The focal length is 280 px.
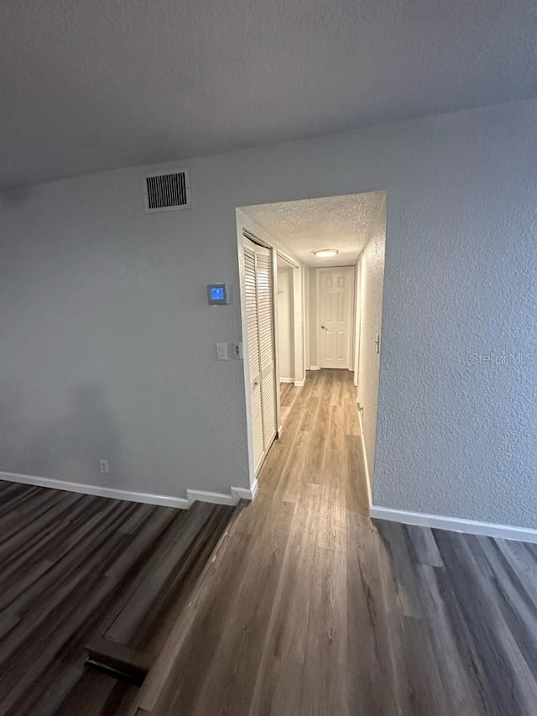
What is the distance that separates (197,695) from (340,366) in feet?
16.8

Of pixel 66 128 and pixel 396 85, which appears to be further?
pixel 66 128

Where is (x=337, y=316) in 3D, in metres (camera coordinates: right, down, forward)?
(1.35, -0.80, 5.45)

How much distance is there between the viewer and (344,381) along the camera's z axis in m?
4.88

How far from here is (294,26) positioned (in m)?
0.89

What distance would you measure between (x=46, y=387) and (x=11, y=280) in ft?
2.85

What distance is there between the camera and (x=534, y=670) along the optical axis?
3.44 feet

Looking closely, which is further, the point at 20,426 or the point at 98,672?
the point at 20,426

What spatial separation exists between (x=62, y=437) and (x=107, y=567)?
115 cm

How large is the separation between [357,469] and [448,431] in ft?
3.10

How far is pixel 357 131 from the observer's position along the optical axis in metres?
1.45

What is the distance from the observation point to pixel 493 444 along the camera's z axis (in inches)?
61.9

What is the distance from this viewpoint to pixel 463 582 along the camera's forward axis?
1388 millimetres

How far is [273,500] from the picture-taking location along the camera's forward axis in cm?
201

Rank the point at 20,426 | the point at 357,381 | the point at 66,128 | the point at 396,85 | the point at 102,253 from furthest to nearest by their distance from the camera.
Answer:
the point at 357,381
the point at 20,426
the point at 102,253
the point at 66,128
the point at 396,85

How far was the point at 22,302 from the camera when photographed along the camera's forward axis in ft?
7.20

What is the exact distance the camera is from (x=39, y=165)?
1.71 meters

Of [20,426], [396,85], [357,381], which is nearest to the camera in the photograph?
[396,85]

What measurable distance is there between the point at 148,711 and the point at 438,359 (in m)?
1.91

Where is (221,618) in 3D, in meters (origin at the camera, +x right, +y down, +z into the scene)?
(-0.21, 1.17, 1.26)

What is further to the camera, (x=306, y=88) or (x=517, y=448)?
(x=517, y=448)

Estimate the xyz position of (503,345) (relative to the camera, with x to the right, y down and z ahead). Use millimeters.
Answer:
(1233, -66, 1473)

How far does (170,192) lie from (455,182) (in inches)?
62.3
